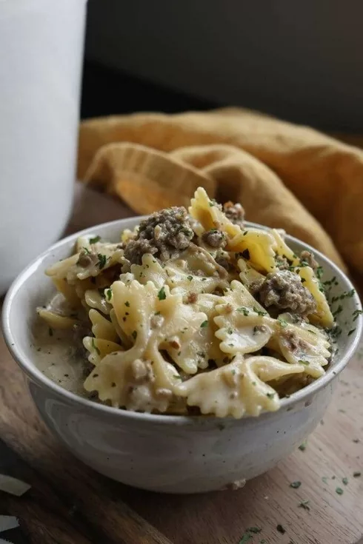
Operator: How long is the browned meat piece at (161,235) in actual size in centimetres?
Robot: 2.7cm
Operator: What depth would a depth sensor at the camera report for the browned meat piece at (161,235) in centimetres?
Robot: 39.9cm
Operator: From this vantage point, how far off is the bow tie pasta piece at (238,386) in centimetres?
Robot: 35.8cm
